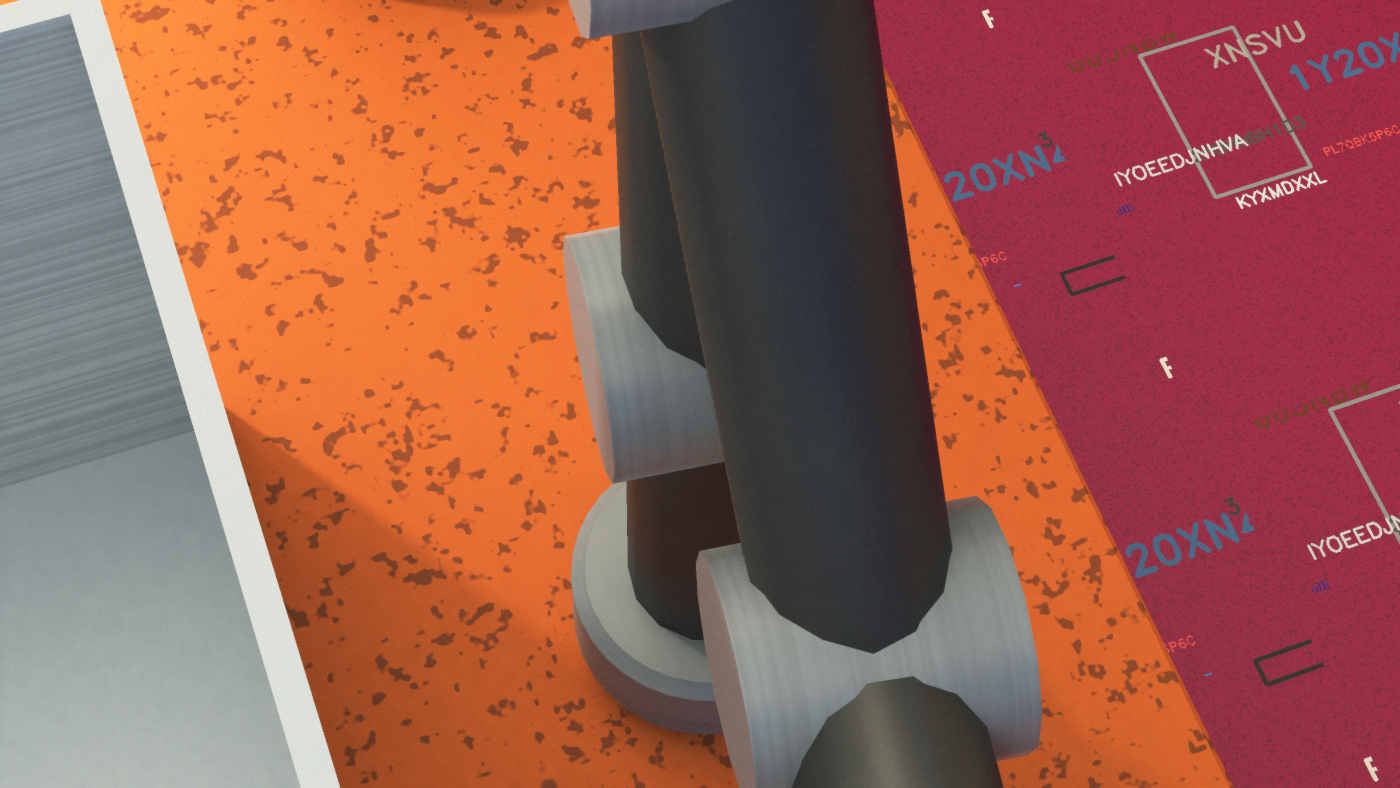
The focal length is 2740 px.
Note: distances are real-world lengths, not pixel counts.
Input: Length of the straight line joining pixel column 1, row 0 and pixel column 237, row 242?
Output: About 12.7 cm apart.
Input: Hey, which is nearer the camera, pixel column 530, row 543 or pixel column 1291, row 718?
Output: Pixel column 530, row 543 is closest.
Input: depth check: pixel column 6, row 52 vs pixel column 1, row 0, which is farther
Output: Looks like pixel column 1, row 0.
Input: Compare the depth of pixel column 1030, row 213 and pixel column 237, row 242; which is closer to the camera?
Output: Looks like pixel column 237, row 242.
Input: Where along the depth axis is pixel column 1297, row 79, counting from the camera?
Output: 166.0 cm.
